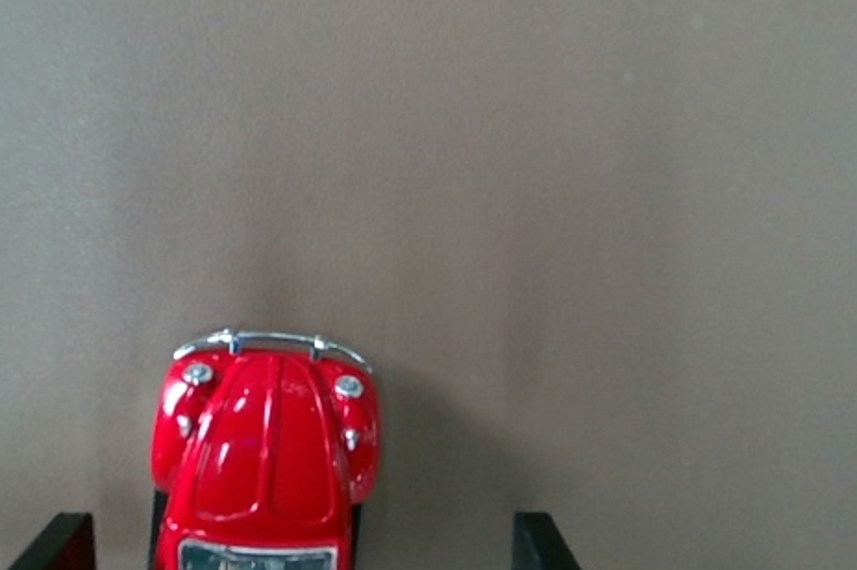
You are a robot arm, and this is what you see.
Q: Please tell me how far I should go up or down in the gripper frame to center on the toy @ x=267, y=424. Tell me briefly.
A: About 0.029 m up.
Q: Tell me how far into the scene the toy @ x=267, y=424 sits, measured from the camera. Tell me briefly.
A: About 0.148 m from the camera.
